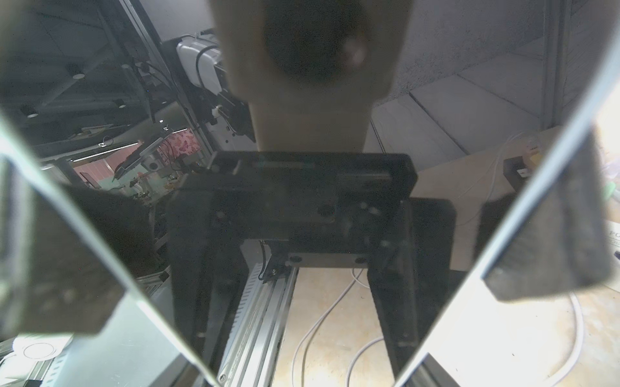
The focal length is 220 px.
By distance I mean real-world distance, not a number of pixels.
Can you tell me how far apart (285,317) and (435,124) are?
422mm

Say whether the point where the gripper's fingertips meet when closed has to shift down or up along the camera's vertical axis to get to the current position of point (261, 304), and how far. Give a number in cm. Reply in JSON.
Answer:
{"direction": "down", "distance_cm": 10.2}

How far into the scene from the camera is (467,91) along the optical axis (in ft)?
1.447

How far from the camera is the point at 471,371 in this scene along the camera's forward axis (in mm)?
218

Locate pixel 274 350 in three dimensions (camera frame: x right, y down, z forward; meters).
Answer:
(-0.045, 0.192, 0.306)

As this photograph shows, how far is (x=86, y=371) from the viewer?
423mm

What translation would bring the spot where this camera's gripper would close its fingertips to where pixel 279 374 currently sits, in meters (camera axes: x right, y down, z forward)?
(-0.041, 0.158, 0.192)

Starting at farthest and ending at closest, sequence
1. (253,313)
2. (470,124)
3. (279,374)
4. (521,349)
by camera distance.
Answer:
(470,124), (253,313), (279,374), (521,349)

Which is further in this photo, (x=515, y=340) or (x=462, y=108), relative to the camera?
(x=462, y=108)

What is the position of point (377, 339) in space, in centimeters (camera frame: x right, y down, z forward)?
(8.5, 15.2, 26.2)

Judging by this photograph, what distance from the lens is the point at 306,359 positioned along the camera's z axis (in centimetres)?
28.3

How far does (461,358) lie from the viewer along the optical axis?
225 mm

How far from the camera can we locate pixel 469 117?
398mm

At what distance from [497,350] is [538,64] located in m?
0.490

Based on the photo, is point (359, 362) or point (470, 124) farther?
point (470, 124)

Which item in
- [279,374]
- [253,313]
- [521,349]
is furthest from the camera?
[253,313]

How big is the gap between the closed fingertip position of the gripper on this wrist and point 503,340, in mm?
247

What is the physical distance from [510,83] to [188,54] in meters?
0.575

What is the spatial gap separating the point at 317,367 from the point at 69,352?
1.896 ft

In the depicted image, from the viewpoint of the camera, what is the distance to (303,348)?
292 mm

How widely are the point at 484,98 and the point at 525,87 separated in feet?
0.196

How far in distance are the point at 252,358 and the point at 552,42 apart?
2.499 feet

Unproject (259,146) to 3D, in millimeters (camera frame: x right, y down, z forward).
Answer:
(-20, -22, 89)

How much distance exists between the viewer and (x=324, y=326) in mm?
297

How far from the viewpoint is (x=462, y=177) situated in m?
0.337

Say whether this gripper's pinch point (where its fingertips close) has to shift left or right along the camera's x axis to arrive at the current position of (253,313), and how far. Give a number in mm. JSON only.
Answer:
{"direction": "left", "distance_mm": 90}

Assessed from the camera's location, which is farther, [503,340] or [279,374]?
[279,374]
